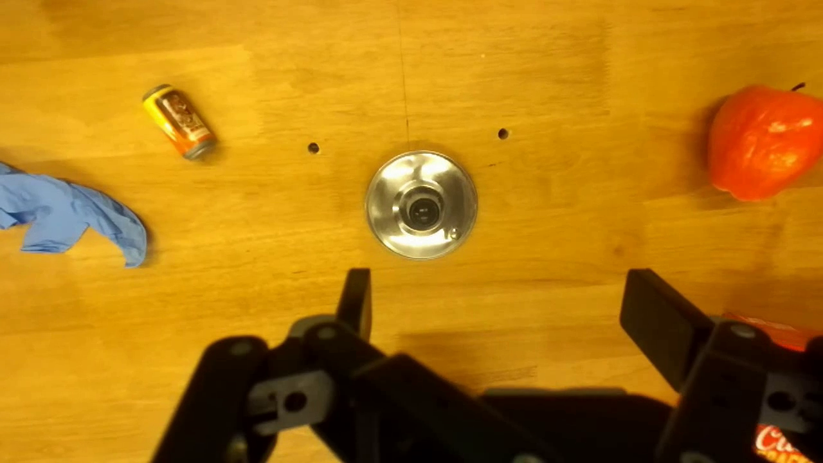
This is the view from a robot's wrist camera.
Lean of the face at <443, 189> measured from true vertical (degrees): 75
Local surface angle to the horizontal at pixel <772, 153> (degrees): 23
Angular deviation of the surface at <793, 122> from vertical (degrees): 70
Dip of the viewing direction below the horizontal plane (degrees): 75
